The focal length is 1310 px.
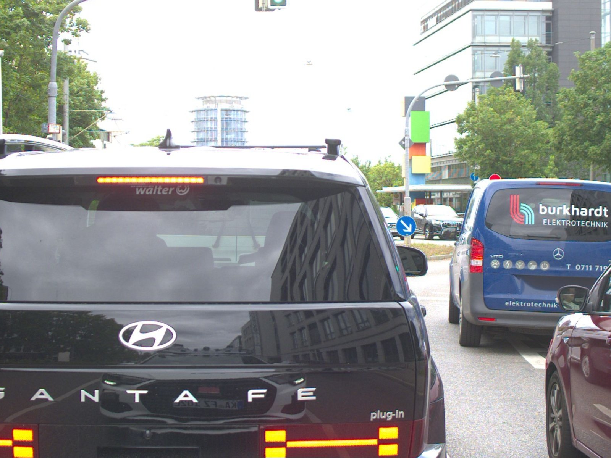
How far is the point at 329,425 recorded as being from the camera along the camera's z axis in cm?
375

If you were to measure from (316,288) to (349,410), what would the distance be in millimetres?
382

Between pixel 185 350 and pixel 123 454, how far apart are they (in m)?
0.34

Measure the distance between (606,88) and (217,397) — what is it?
67.4 meters

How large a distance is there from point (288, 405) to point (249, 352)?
0.62 feet

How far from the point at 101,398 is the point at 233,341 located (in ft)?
1.34

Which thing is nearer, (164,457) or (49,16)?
(164,457)

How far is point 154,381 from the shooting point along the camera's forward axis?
3701mm

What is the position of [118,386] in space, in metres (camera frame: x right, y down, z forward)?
(-0.55, 0.46, 3.87)

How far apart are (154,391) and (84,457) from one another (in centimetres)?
28

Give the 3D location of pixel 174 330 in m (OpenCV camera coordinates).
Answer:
(-0.37, 0.29, 3.73)

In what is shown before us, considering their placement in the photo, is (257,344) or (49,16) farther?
(49,16)

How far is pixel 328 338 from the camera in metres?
3.78

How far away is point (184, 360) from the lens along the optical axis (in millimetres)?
3775

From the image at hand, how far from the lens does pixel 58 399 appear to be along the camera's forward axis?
12.2 feet

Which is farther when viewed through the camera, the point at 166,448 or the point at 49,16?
the point at 49,16

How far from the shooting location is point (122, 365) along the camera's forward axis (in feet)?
12.2

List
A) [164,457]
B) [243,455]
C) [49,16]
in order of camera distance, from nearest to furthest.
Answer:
1. [164,457]
2. [243,455]
3. [49,16]

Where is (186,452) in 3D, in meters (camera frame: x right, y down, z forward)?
(-0.34, 0.63, 3.69)

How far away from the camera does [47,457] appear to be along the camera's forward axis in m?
3.85

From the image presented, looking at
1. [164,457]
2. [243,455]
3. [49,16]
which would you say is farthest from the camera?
[49,16]

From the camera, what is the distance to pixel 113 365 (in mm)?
3761

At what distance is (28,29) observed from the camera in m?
45.8
